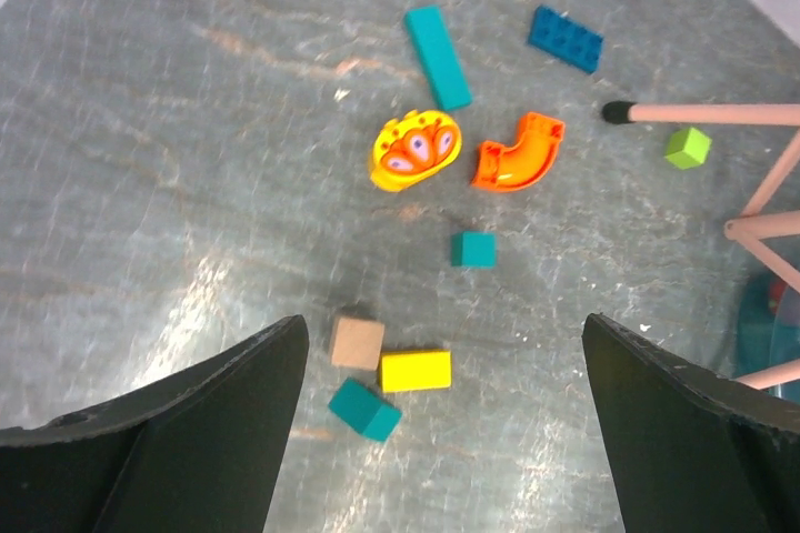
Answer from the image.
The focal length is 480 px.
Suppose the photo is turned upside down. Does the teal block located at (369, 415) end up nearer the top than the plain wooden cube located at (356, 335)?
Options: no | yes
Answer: yes
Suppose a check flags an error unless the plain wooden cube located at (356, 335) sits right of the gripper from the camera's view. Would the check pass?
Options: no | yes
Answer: no
